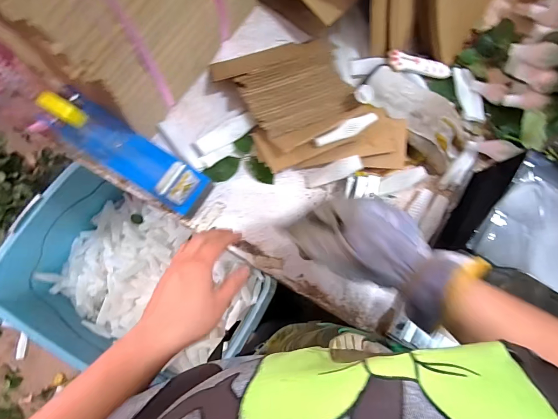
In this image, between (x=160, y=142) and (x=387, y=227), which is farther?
(x=160, y=142)

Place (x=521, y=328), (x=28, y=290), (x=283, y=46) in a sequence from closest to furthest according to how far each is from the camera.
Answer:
1. (x=521, y=328)
2. (x=283, y=46)
3. (x=28, y=290)

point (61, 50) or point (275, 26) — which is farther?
point (275, 26)

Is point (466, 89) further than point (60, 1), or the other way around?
point (466, 89)

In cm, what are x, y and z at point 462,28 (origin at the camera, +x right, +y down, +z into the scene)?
(30.8, -30.3, 52.9)

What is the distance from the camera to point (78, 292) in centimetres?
109.3

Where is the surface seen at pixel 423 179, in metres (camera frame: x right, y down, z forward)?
(0.226, -0.046, 0.497)

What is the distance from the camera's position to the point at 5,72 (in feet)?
1.274

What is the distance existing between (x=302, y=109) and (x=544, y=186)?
12.23 inches

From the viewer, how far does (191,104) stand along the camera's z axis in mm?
521

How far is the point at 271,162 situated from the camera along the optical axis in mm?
465

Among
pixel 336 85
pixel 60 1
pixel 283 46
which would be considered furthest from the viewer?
pixel 283 46

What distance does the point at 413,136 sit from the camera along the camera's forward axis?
0.474 metres

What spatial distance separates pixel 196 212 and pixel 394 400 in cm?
39.4

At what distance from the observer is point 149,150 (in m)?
0.485

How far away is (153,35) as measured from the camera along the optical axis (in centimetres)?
38.8

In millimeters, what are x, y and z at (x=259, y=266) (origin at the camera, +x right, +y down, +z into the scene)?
(-26, 82, 483)

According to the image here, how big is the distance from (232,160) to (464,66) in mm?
415

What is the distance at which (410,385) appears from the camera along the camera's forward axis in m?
0.156

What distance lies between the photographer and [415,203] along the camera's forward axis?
1.603 feet

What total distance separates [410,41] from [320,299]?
1.430 feet

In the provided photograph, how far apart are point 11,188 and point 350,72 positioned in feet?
4.623

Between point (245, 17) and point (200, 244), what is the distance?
1.277 feet
